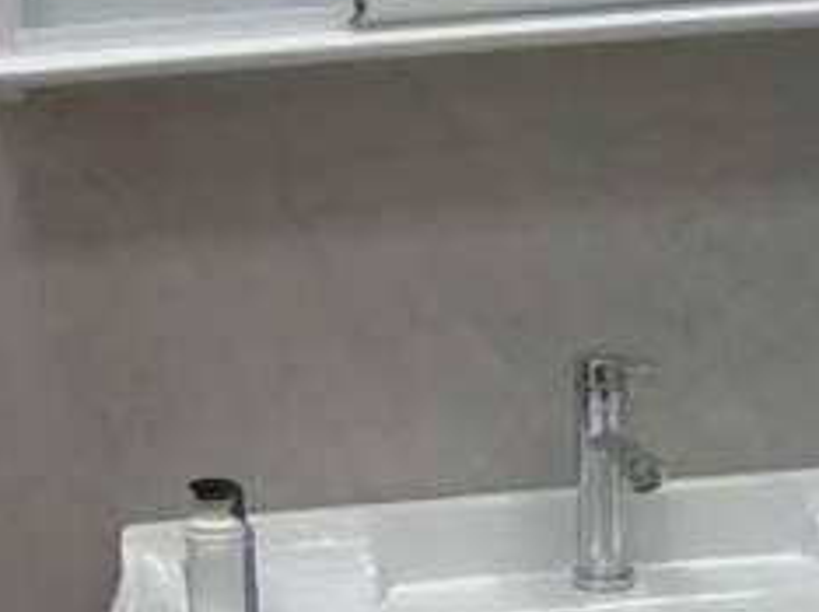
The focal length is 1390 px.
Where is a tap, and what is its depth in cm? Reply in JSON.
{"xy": [621, 470], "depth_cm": 110.1}
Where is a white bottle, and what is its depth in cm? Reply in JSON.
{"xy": [218, 557], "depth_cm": 88.8}
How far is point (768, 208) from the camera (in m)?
1.153
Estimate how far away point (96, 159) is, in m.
1.142
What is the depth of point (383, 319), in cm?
116.2
